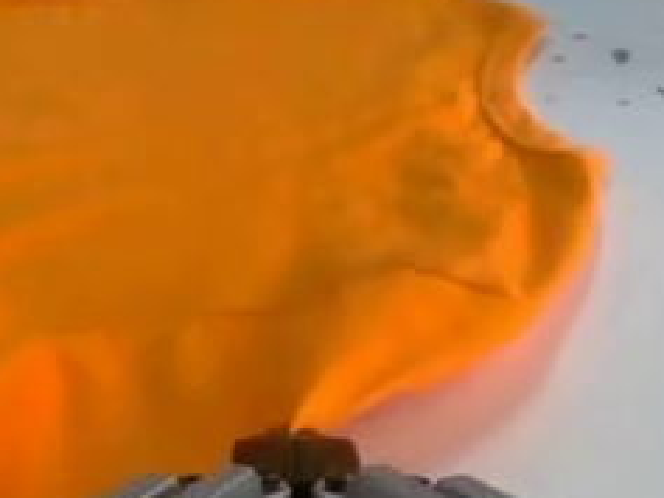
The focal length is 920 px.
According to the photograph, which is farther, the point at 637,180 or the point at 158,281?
the point at 637,180

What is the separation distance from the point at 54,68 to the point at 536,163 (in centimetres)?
25.8

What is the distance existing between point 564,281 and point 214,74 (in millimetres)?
227

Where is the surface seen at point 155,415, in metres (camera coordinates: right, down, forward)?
(-0.050, 0.046, 0.254)

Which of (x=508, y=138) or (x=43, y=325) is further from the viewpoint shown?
(x=508, y=138)

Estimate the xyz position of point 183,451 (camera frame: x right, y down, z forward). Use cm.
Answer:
(-4.1, 5.5, 25.0)

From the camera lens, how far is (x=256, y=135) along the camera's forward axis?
40.0 centimetres

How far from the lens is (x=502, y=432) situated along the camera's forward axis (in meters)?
0.251

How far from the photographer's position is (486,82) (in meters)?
0.428

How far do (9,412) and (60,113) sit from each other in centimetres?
21.1

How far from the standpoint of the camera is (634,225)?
0.333m

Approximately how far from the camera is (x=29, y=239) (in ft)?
1.098

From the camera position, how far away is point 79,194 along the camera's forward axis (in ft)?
1.187

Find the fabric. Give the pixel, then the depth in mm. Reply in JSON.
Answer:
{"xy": [320, 412], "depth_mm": 254}

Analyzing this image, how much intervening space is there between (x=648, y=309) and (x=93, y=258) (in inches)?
7.33

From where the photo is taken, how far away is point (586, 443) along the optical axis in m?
0.248

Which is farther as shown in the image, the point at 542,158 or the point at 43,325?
the point at 542,158

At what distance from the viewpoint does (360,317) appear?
0.834ft
